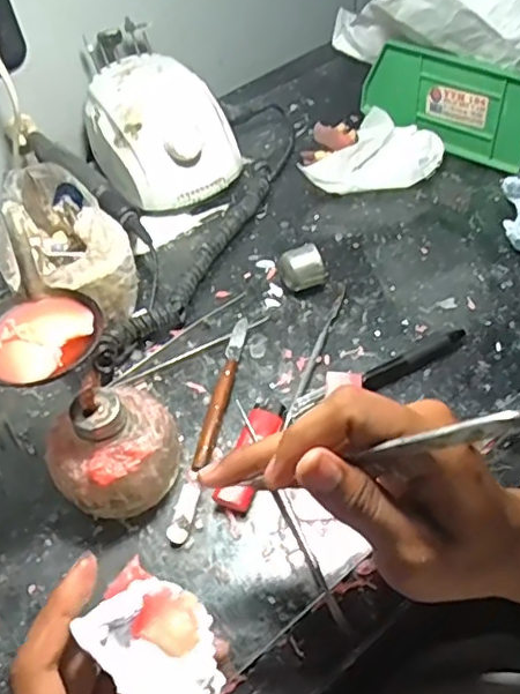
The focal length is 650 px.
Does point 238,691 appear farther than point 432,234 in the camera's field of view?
No

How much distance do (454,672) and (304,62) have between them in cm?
61.7

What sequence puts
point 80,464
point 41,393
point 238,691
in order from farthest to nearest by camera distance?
point 41,393 → point 80,464 → point 238,691

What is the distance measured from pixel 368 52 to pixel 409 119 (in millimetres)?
70

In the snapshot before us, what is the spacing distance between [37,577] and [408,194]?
41.6 centimetres

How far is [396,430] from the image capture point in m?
0.26

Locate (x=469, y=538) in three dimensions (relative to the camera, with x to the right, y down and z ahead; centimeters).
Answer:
(8.7, 8.0, 26.4)

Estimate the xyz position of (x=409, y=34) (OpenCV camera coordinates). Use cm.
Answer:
(12.4, -25.8, 54.9)

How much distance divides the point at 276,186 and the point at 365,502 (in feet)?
1.29

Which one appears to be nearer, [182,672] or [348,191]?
[182,672]

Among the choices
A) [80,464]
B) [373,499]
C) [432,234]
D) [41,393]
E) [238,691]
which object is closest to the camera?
[373,499]

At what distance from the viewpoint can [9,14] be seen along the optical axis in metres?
0.55

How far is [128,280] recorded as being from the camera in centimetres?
47.2

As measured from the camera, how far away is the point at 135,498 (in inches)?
14.89

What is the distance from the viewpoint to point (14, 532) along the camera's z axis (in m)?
0.40

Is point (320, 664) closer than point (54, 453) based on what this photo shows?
Yes

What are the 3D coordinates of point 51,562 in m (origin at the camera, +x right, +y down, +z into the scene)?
(-0.122, 0.127, 0.385)

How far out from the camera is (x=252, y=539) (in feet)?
1.25

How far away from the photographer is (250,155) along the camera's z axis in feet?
2.06

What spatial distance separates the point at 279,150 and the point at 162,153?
126 mm

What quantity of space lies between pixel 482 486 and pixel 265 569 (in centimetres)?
15.5

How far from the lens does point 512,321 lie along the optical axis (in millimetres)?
466

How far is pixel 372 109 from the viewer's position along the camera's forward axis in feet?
2.04
